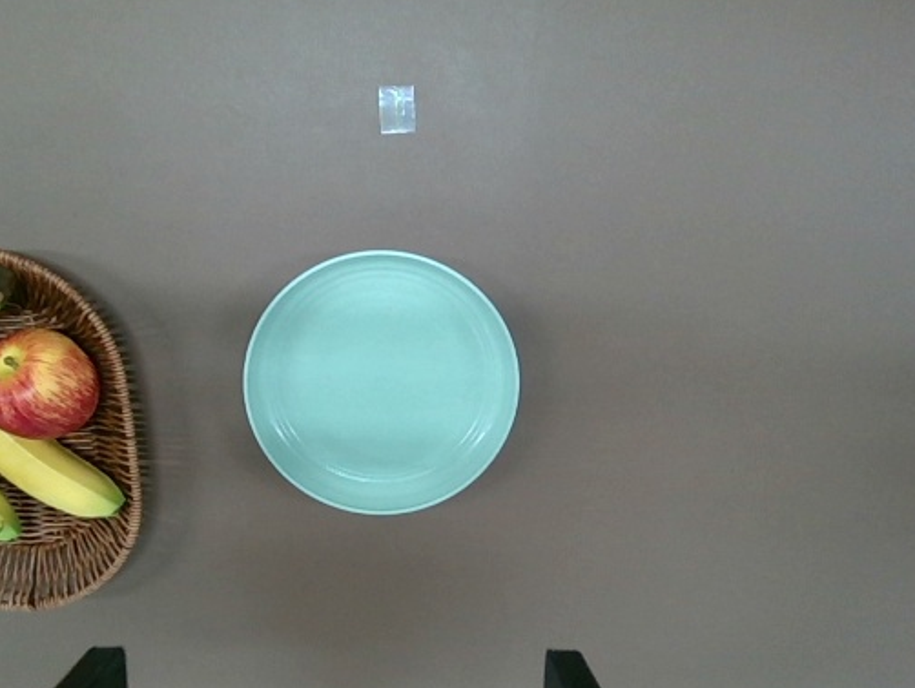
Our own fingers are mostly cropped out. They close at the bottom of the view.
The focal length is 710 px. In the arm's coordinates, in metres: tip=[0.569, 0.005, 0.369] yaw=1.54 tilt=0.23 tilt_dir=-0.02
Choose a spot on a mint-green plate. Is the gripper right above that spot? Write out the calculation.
Mint-green plate: at (383, 365)
Where the gripper would land: (365, 321)
Offset right in the image ≈ 0.012 m
Offset up in the image ≈ -0.035 m
Image right, in the arm's axes = (cos(yaw), sin(yaw)) = (cos(1.54), sin(1.54)) = (0.031, 1.000)
Image up, in the arm's axes = (-sin(yaw), cos(yaw)) = (-1.000, 0.031)
Move = offset right × image right + offset up × image up = 0.012 × (0.031, 1.000) + (-0.035) × (-1.000, 0.031) = (0.035, 0.011) m
Target = tip + move = (0.569, 0.005) + (0.035, 0.011) = (0.604, 0.016) m
Length of the move = √(0.035² + 0.011²) = 0.037 m
Lined up (within 0.02 m)? 0.037 ≥ 0.02, so no
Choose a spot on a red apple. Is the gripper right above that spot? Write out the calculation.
Red apple: at (35, 380)
Where the gripper would land: (365, 321)
Offset right in the image ≈ -0.213 m
Offset up in the image ≈ -0.018 m
Image right, in the arm's axes = (cos(yaw), sin(yaw)) = (cos(1.54), sin(1.54)) = (0.031, 1.000)
Image up, in the arm's axes = (-sin(yaw), cos(yaw)) = (-1.000, 0.031)
Move = offset right × image right + offset up × image up = -0.213 × (0.031, 1.000) + (-0.018) × (-1.000, 0.031) = (0.011, -0.214) m
Target = tip + move = (0.569, 0.005) + (0.011, -0.214) = (0.580, -0.209) m
Length of the move = √(0.011² + (-0.214)²) = 0.214 m
Lined up (within 0.02 m)? 0.214 ≥ 0.02, so no
